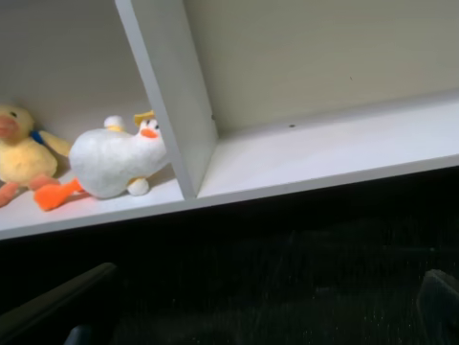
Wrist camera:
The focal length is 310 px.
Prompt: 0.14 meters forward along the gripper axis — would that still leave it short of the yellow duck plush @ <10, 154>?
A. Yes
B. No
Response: A.

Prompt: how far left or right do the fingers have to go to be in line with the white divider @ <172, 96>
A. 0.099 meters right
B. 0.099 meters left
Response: B.

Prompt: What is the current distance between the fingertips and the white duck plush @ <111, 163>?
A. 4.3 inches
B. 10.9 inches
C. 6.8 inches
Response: B.

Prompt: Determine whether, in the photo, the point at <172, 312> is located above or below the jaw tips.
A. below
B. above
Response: A.

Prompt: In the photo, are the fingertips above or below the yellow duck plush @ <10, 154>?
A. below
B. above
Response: A.

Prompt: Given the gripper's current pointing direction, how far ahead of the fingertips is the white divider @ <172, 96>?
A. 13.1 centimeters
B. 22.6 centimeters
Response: B.

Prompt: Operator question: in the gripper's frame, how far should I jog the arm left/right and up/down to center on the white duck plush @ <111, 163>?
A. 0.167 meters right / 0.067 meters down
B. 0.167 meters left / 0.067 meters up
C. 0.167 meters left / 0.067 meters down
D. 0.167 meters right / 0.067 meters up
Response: C.

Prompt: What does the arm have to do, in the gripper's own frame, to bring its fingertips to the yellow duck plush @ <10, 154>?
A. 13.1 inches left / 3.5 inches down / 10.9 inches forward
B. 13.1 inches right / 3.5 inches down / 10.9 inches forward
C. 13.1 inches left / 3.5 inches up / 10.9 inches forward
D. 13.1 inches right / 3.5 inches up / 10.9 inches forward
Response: A.

